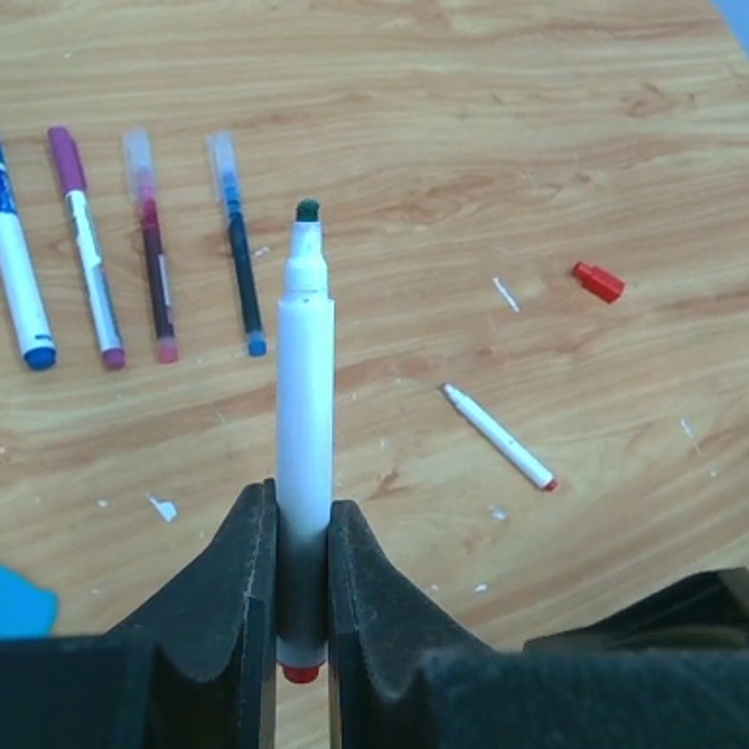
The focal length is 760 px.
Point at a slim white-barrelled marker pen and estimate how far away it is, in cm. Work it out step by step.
Position in the image: (302, 390)
Endpoints: (301, 682), (307, 199)
Apparent size = √((307 − 301)² + (682 − 199)²) = 483 px
Real size ≈ 7.9 cm
Distance from the camera = focal length × real size ÷ apparent size = 760 × 7.9 ÷ 483 = 12.4 cm
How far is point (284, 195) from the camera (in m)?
0.445
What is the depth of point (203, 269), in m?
0.409
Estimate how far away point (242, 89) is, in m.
0.466
